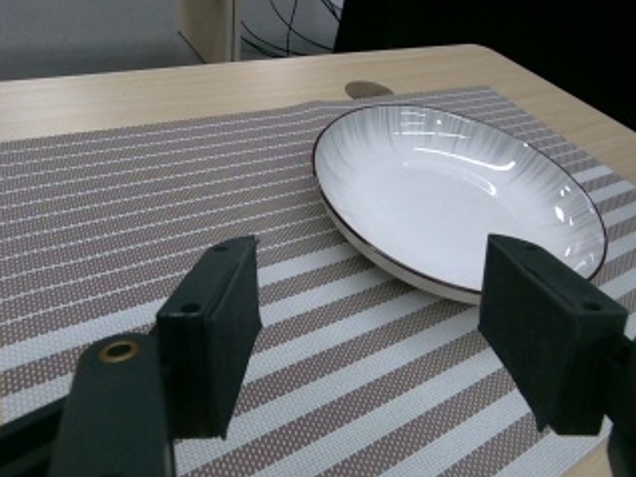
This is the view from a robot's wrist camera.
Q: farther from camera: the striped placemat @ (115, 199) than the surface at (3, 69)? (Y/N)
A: N
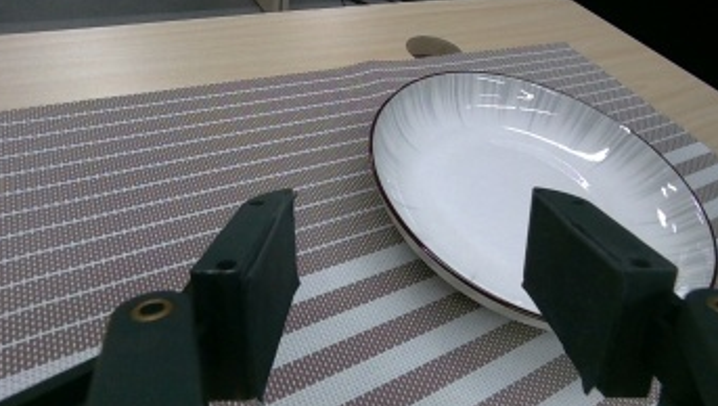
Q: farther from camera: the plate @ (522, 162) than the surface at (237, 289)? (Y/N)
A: Y
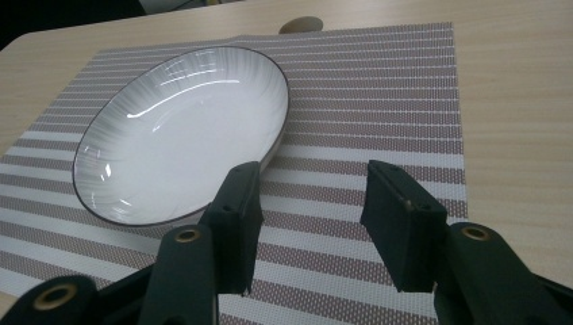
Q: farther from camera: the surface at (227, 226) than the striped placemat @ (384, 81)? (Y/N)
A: N
